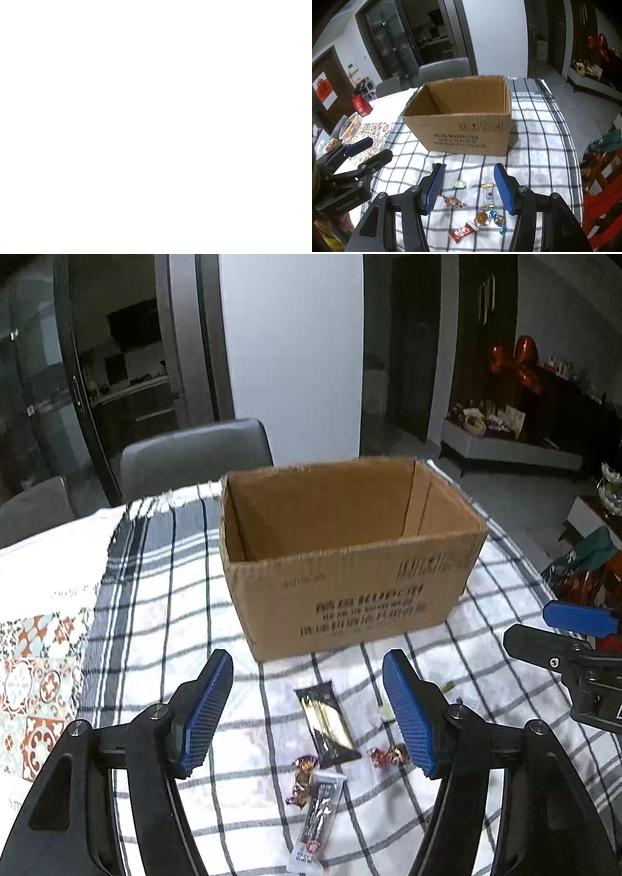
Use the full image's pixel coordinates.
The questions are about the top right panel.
### How far do you reckon the red wrapper at column 462, row 232 is from the jelly cup at column 481, row 218?
That's roughly 5 centimetres.

### If you stretched a string from the checked cloth at column 535, row 135 straight to the cardboard box at column 467, row 133, how long would it be?
My estimate is 21 centimetres.

### closer one? the checked cloth at column 535, row 135 / the red wrapper at column 462, row 232
The closer one is the red wrapper.

### Quick one: depth of the spot at column 380, row 147?
Depth: 42 centimetres.

### Depth of the cardboard box at column 467, row 133 from the viewer?
It's 24 centimetres away.

### Looking at this photo, would you say the spot at column 483, row 83 is nearer to the camera than the jelly cup at column 481, row 218? Answer yes or no.
No

